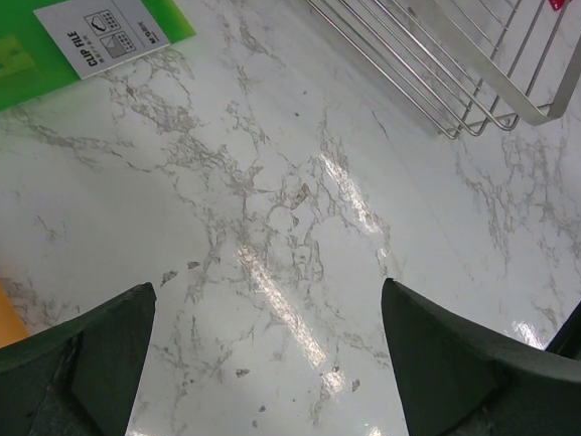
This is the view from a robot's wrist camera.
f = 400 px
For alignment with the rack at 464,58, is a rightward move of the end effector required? yes
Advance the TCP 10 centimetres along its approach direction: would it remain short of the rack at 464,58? yes
